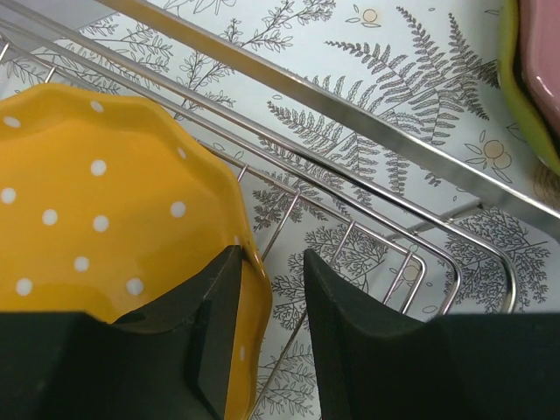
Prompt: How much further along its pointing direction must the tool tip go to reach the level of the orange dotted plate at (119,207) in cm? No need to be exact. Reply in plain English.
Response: About 2cm, forward only.

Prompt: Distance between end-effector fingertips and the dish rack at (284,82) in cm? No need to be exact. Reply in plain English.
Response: 8cm from the fingertips.

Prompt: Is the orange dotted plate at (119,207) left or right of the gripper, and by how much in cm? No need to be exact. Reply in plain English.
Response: It's 7cm to the left.

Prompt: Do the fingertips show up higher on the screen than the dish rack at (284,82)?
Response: No.

